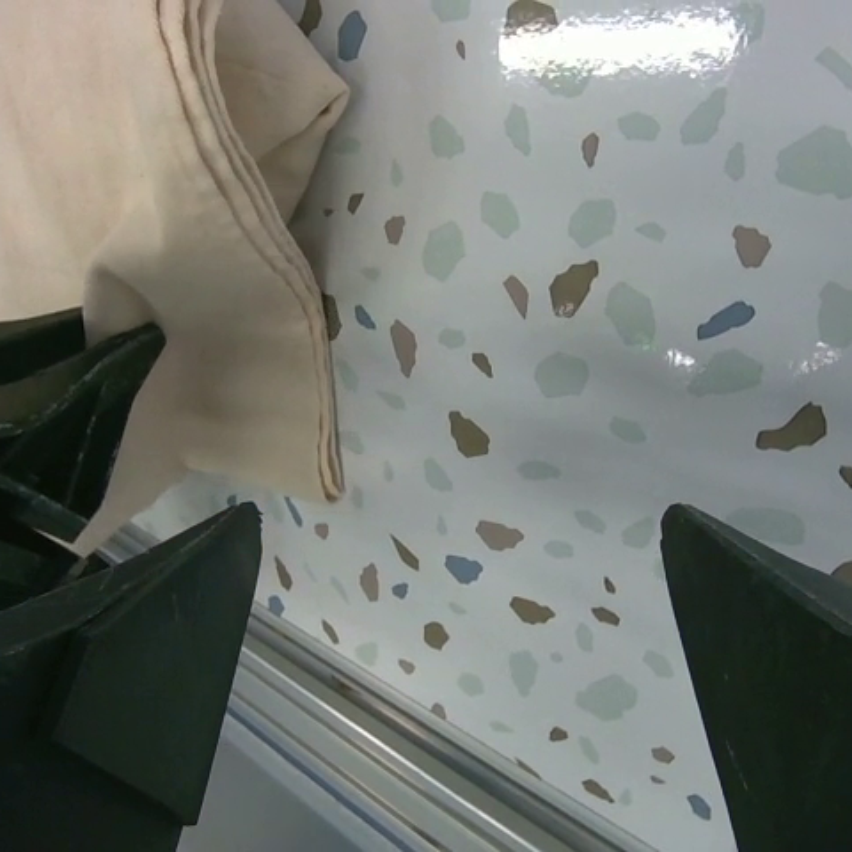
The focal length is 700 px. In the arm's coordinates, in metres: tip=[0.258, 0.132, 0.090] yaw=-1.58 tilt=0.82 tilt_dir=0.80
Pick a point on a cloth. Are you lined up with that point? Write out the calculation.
Cloth: at (151, 132)
Going straight down, the gripper lands at: (629, 424)
Offset right in the image ≈ -0.120 m
Offset up in the image ≈ 0.082 m
Image right, in the arm's axes = (cos(yaw), sin(yaw)) = (cos(-1.58), sin(-1.58)) = (-0.009, -1.000)
Image up, in the arm's axes = (-sin(yaw), cos(yaw)) = (1.000, -0.009)
Move = offset right × image right + offset up × image up = -0.120 × (-0.009, -1.000) + 0.082 × (1.000, -0.009) = (0.083, 0.119) m
New position = tip + move = (0.258, 0.132) + (0.083, 0.119) = (0.341, 0.251) m
Length of the move = √(0.083² + 0.119²) = 0.145 m
Lined up (within 0.02 m)? 0.145 ≥ 0.02, so no
